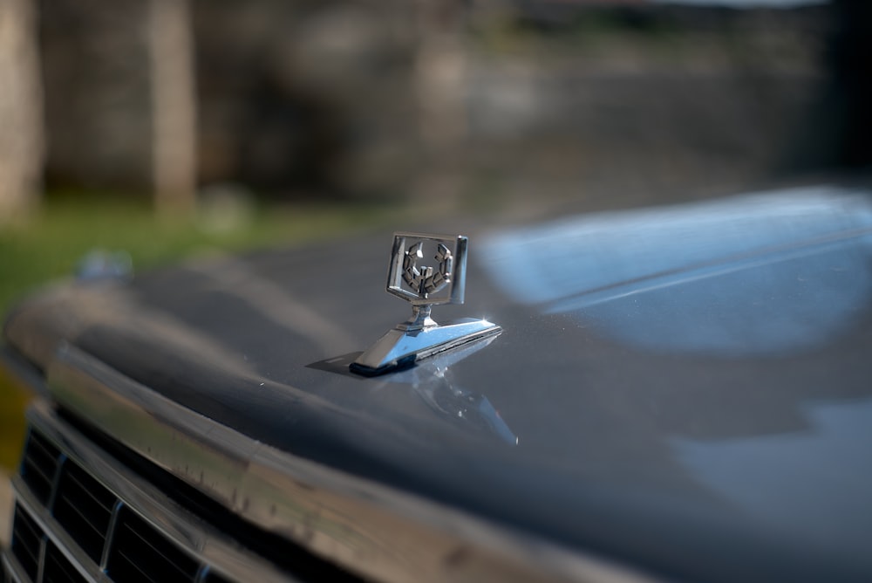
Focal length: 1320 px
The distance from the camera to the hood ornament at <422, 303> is 29.6 in.
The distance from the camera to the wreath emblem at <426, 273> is 29.5 in.
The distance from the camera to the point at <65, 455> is 33.6 in.
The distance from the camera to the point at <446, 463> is 25.3 in.
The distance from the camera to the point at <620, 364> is 28.0 in.
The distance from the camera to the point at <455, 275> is 29.1 in.
